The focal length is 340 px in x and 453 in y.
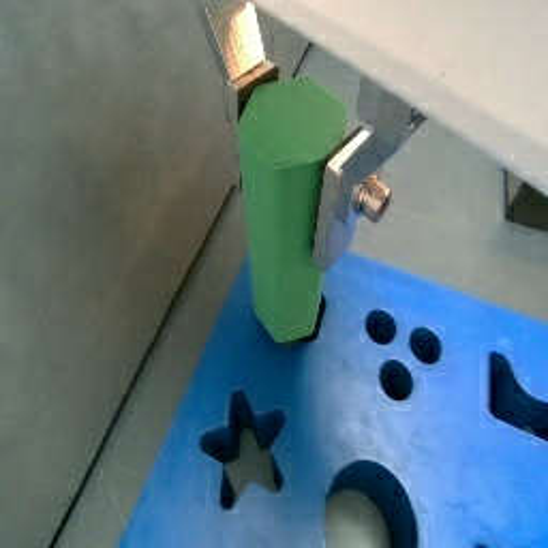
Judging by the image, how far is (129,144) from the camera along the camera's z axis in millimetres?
264

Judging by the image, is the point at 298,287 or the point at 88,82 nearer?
the point at 298,287

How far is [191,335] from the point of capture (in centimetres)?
26.5

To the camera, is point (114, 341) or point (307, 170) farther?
point (114, 341)

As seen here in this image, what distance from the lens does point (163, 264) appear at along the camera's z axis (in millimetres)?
272

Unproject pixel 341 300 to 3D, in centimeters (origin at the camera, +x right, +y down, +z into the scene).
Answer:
(4.7, 1.2, 21.3)

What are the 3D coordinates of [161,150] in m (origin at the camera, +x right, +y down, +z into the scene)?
(-0.089, -0.080, 0.282)

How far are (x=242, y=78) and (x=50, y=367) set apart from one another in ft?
0.584

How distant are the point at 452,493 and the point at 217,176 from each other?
0.260 m

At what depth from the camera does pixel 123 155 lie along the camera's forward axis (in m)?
0.258

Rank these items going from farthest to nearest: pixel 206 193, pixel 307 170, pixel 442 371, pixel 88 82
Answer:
pixel 206 193
pixel 88 82
pixel 442 371
pixel 307 170

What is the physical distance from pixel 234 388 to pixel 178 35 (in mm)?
255

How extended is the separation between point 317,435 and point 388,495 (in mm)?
47

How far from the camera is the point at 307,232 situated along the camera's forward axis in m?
0.131

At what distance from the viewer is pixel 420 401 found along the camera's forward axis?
182mm

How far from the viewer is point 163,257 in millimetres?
272

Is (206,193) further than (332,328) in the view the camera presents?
Yes

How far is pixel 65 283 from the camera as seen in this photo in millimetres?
218

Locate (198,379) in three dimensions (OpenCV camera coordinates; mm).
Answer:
(-40, 45, 194)

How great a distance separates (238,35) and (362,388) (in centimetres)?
14.5

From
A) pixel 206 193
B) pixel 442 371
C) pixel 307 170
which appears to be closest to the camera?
pixel 307 170

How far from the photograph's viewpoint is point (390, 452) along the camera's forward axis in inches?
6.69

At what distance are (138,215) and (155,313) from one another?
0.059 m
